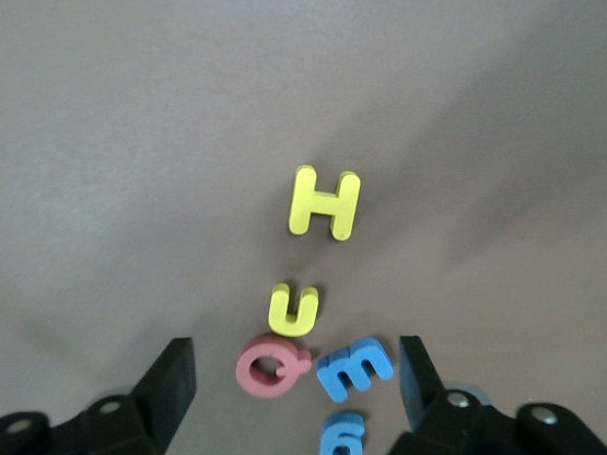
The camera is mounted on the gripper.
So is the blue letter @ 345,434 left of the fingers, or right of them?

It's right for the blue letter @ 345,434.

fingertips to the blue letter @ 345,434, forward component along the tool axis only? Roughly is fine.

6 centimeters more.

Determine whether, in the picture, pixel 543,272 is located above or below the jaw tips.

In the picture, pixel 543,272 is above the jaw tips.

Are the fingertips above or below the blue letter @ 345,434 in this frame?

In the frame, the fingertips are above the blue letter @ 345,434.

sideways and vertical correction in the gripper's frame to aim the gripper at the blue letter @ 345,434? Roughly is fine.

The gripper should go 2 centimeters to the right and 8 centimeters down.

